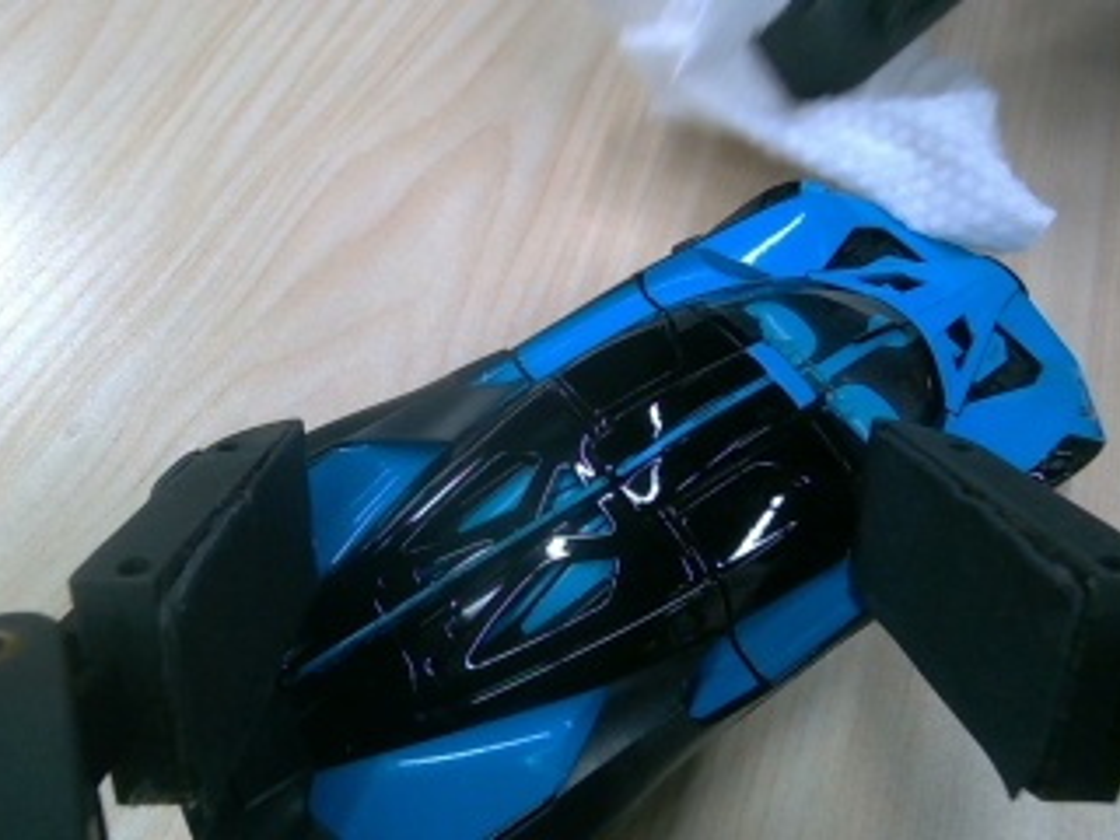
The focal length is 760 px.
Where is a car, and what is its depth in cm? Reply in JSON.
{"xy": [586, 505], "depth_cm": 8.9}
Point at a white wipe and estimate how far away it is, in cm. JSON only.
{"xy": [901, 141], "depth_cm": 13.6}
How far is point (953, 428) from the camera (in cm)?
10.2
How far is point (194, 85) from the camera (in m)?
0.19
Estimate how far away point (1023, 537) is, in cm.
6.4
